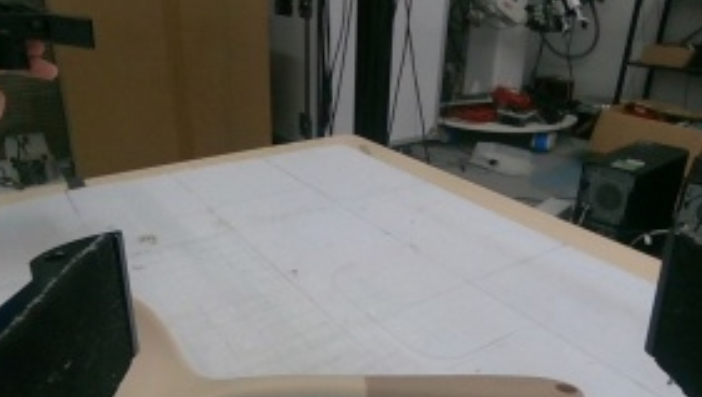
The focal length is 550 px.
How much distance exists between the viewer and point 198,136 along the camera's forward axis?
2.11 metres

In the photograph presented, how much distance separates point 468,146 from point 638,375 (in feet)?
9.37

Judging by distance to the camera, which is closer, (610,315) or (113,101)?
(610,315)

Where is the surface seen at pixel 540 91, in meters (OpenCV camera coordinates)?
(1.230, -0.694, 3.612)

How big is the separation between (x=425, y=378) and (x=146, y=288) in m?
0.24

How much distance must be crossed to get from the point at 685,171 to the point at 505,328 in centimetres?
176.0

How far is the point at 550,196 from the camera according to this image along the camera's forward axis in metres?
2.47

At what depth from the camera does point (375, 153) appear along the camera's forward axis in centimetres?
80.4

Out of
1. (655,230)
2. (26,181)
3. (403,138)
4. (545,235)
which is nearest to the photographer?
(545,235)

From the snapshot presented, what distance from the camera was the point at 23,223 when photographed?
0.54 metres

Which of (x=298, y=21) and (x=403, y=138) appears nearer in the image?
(x=298, y=21)

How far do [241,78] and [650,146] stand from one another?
1.48 m

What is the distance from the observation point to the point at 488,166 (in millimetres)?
2843

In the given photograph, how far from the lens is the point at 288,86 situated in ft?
8.29

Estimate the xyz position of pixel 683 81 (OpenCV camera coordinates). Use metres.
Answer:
(1.820, -0.641, 3.068)

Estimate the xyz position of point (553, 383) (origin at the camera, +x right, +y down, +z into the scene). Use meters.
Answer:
(0.121, 0.111, 0.323)

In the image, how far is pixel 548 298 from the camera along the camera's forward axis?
434 mm

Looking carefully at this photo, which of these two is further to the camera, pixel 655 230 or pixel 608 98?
pixel 608 98

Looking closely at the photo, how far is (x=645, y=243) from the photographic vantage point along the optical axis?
5.446ft

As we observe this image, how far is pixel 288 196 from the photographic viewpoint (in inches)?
24.75

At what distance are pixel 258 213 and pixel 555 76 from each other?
352.8 cm

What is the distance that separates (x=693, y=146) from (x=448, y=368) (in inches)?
94.71

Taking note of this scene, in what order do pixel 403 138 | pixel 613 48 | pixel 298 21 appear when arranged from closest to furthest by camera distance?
pixel 298 21 → pixel 403 138 → pixel 613 48
